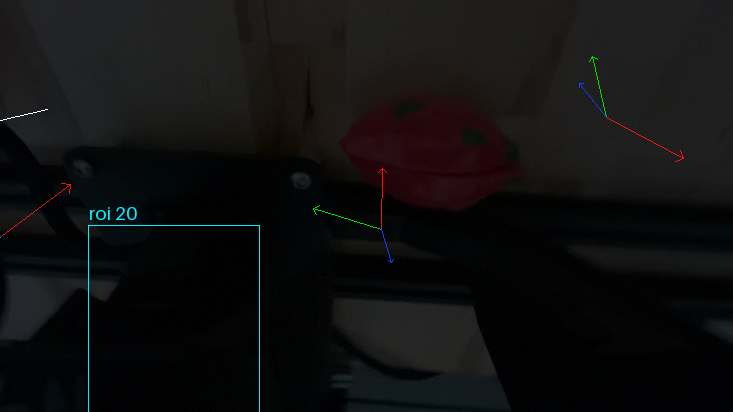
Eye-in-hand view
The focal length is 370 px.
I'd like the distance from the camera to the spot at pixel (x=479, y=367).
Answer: About 0.314 meters.
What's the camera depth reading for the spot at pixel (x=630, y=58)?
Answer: About 0.162 meters.
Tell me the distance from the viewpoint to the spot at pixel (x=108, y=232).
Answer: About 0.202 meters.
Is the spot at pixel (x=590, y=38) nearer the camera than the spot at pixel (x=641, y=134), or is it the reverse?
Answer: The spot at pixel (x=590, y=38).
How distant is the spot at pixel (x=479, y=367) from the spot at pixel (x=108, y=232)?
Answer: About 0.290 meters.
